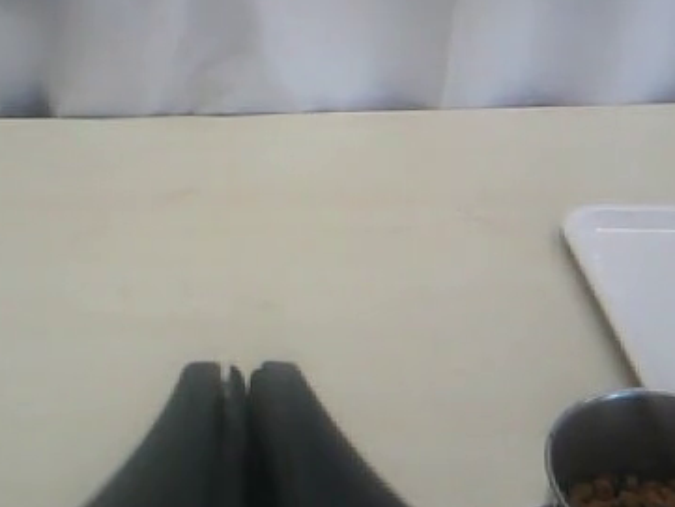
At what distance from the camera does the point at (451, 504) appear in cm? Tell me briefly.
36.4cm from the camera.
Quick one: the point at (344, 45) nearer the lens than the point at (438, 371)? Reply YES or NO.
NO
Say whether the point at (636, 146) is located less than 40cm from the camera that shot this. Reply YES or NO.
NO
Please identify which of the point at (116, 221) and the point at (107, 14) is nearest the camera. Tell me briefly.
I'd say the point at (116, 221).
From the camera, how far is the point at (223, 73) in cm? Tell me briefly.
64.2cm.
How far are the point at (116, 221) and the point at (438, 371) from each other in cm? Tell me briefly.
Somewhere around 21.1cm.
